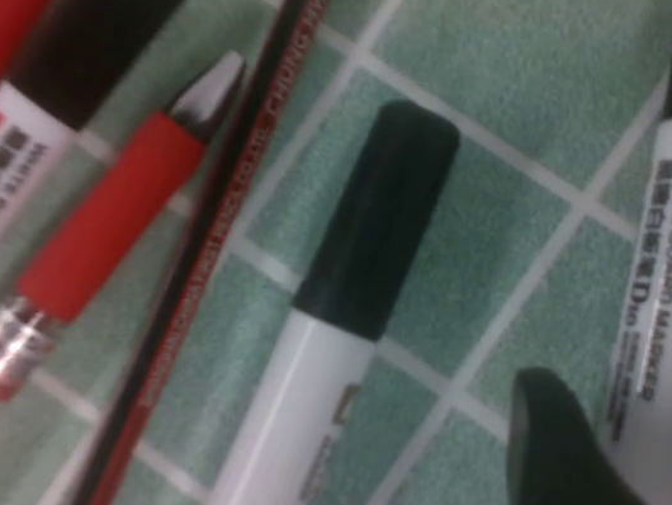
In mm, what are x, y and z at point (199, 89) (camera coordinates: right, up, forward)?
(-25, 30, 145)

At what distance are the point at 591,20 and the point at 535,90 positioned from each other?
18 mm

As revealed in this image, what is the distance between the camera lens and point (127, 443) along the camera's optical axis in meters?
0.148

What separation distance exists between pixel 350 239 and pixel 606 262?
0.052 m

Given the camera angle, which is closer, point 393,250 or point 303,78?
point 393,250

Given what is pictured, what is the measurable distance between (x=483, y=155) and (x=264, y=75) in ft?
0.151

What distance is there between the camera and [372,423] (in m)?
0.150

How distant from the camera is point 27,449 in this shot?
0.513 ft

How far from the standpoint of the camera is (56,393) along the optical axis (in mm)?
157

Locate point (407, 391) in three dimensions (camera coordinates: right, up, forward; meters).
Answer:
(0.014, -0.028, 0.150)

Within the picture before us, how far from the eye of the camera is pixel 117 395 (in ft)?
0.491

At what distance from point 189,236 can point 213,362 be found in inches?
1.01

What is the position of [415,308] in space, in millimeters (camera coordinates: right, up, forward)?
(16, -11, 152)

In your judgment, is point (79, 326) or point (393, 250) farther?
point (79, 326)

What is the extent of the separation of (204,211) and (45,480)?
64 millimetres

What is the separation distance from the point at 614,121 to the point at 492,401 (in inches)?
2.36

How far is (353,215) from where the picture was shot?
0.136 metres

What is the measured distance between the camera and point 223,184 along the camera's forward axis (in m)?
0.149

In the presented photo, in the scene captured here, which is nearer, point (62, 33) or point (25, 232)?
point (62, 33)

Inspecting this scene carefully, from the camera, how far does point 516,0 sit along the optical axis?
0.511ft

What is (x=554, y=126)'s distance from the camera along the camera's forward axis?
0.153m
